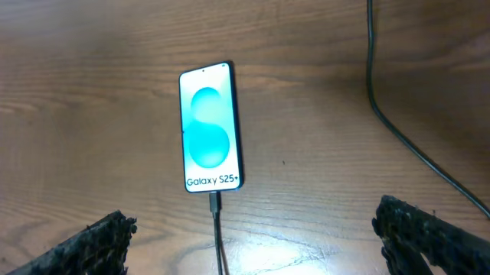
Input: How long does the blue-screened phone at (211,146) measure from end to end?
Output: Measured along its longest side, the blue-screened phone at (211,146) is about 0.155 m.
